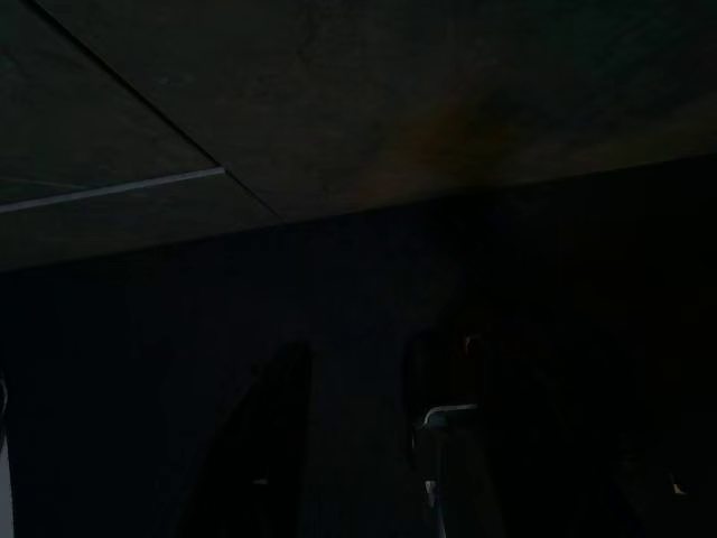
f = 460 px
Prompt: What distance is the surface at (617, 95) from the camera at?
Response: 0.301 m.

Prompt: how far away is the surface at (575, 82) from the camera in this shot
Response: 0.266 m.

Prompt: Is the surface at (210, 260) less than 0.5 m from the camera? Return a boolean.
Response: False

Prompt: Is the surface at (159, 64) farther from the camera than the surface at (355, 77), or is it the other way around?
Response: The surface at (355, 77).

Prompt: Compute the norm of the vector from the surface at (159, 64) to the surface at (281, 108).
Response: 0.071 m.

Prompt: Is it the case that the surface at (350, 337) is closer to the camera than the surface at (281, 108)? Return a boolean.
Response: False

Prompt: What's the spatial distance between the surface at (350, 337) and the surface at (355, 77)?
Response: 0.482 m.

